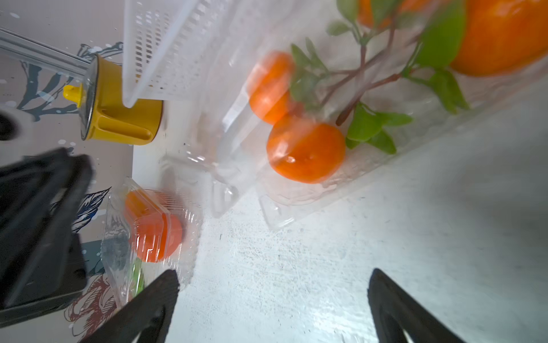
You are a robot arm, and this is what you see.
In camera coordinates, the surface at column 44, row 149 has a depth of 49.4 centimetres.
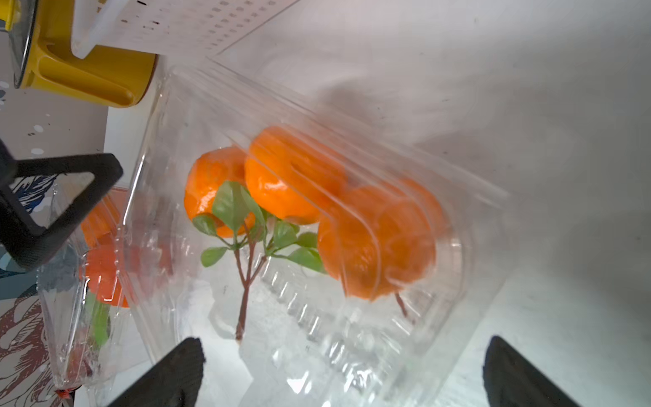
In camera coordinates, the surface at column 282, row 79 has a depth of 23.4 centimetres.
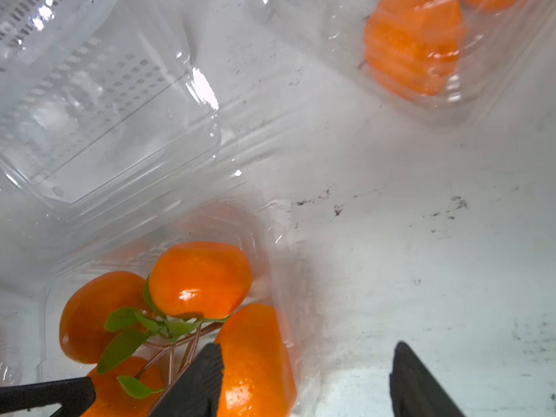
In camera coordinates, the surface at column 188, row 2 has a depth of 30.3 centimetres.
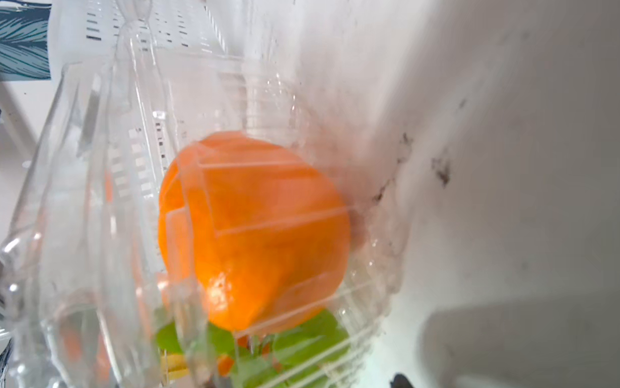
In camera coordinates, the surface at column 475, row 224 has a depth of 7.6 centimetres.
